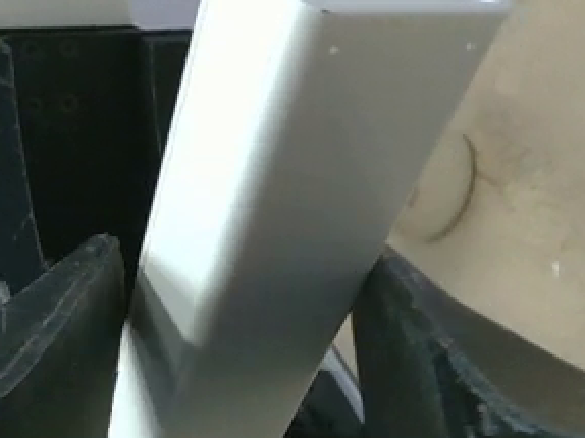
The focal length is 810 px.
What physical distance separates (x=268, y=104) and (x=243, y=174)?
0.036 ft

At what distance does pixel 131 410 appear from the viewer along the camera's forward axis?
5.83 inches

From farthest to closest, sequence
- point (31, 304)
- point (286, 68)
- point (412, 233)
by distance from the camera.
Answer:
1. point (412, 233)
2. point (31, 304)
3. point (286, 68)

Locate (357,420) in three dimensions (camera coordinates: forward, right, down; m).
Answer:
(0.522, 0.040, 0.127)

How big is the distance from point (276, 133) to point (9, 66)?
12.1cm

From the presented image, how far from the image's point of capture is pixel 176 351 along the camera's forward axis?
125 millimetres

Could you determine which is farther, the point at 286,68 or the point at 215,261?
the point at 215,261

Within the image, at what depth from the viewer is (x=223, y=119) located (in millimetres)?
98

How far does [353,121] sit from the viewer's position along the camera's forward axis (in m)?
0.093

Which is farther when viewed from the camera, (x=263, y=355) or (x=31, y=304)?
(x=263, y=355)

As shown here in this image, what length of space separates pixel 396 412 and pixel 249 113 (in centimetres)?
4.4

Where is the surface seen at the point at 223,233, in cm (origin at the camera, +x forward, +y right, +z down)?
(10.4, -0.9, 0.2)

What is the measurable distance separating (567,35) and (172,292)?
0.392m

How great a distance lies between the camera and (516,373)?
0.287 feet

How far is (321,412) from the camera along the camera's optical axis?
0.555m

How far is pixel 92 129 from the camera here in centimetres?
21.5

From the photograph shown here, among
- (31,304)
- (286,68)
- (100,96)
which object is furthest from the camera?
(100,96)

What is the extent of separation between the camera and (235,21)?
0.299ft

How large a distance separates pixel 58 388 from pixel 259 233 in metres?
0.031

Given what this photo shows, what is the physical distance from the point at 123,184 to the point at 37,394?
0.138m

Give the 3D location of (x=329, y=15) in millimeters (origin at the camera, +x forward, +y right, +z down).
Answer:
(80, 4, -21)

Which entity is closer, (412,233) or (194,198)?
(194,198)

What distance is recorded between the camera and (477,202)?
0.486 m
